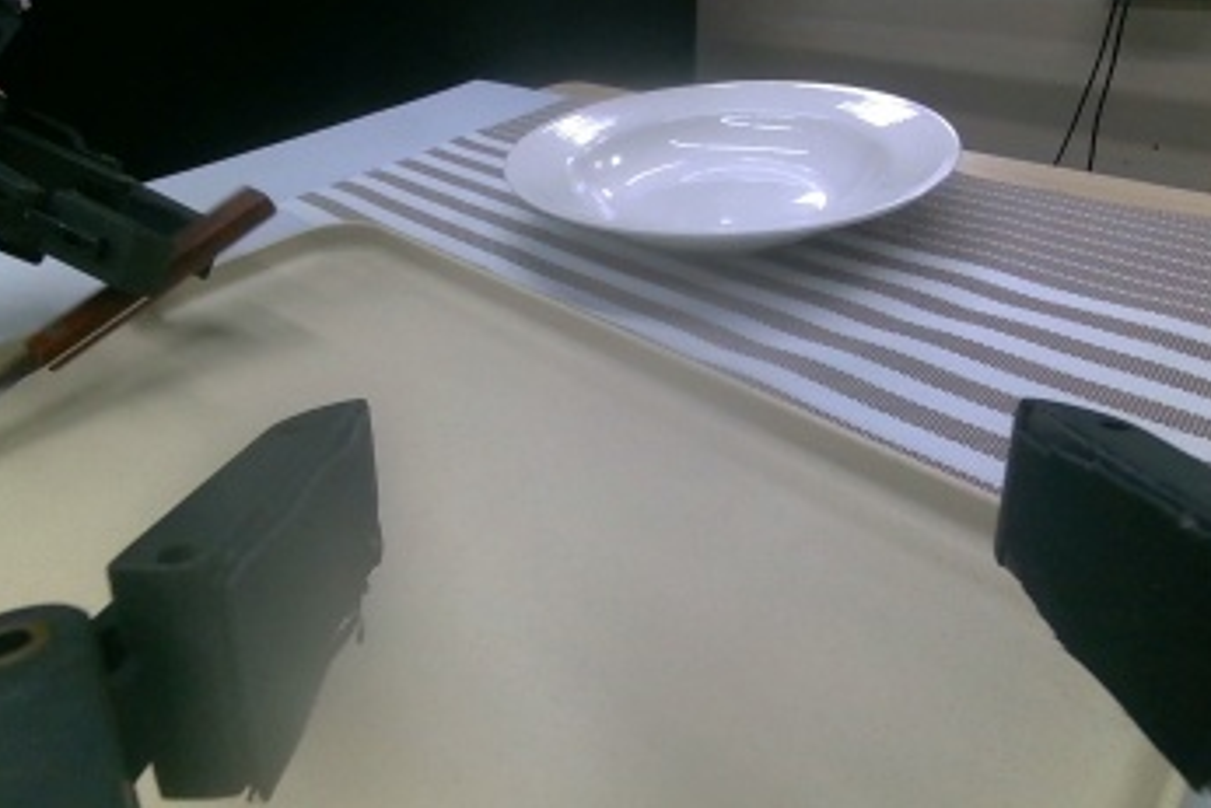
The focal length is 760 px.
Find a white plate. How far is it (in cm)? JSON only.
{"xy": [729, 166], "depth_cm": 41.5}
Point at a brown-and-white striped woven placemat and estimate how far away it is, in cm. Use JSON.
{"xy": [1013, 292], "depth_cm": 29.8}
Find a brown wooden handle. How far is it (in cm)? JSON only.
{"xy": [246, 208], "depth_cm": 29.7}
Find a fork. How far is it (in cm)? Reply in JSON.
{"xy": [50, 348], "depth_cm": 27.5}
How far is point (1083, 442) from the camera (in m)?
0.082
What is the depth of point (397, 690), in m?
0.173
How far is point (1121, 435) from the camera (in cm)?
8.2
